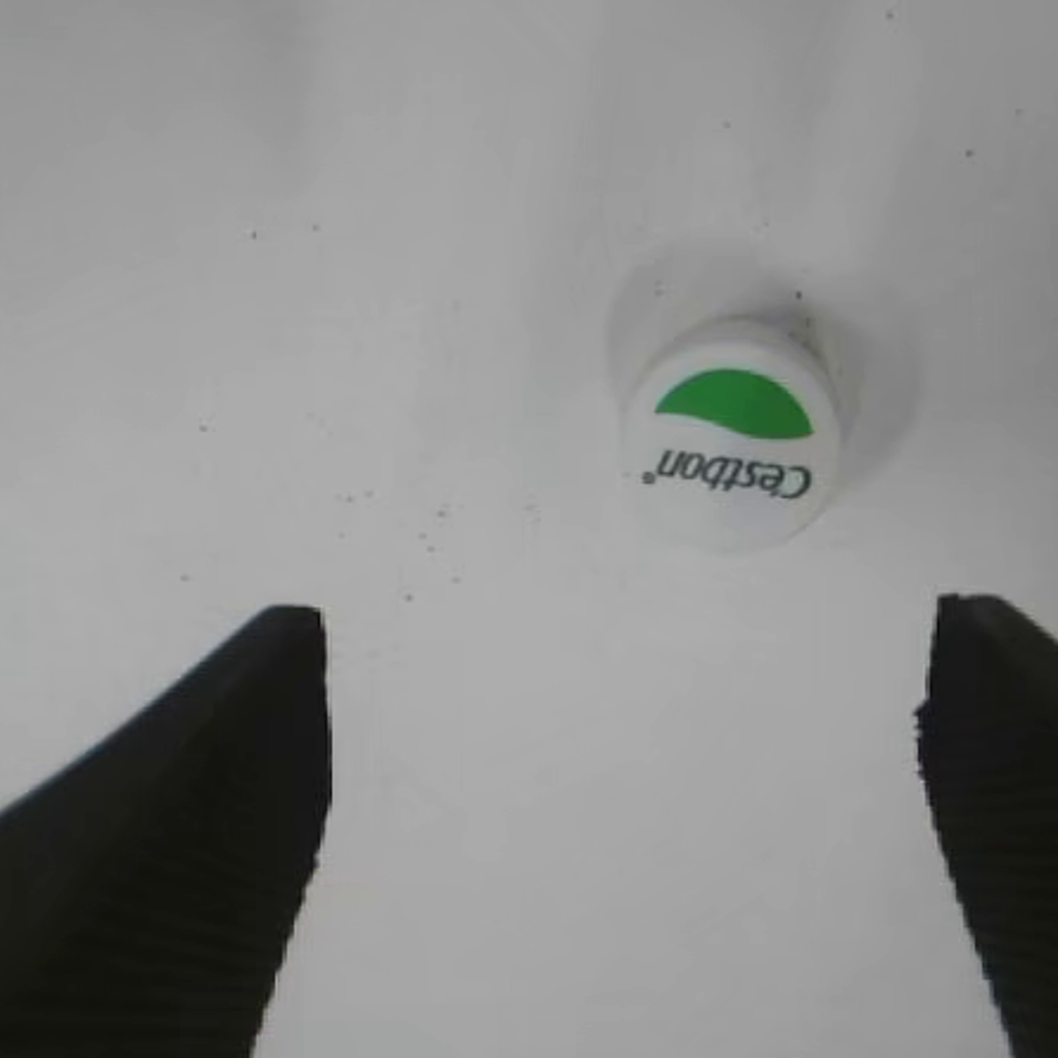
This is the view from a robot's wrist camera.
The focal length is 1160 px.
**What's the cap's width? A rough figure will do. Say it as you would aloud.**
Three centimetres

